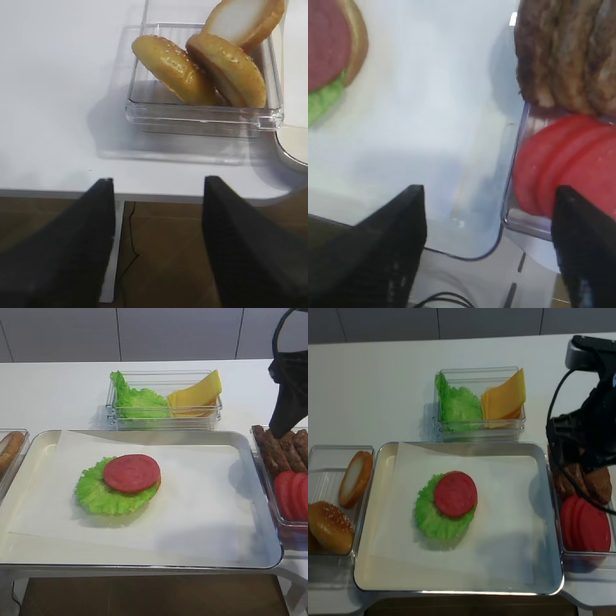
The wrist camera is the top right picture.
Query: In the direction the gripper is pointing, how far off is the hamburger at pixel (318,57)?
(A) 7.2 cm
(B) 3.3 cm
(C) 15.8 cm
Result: (C)
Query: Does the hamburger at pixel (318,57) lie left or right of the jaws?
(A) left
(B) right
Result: (A)
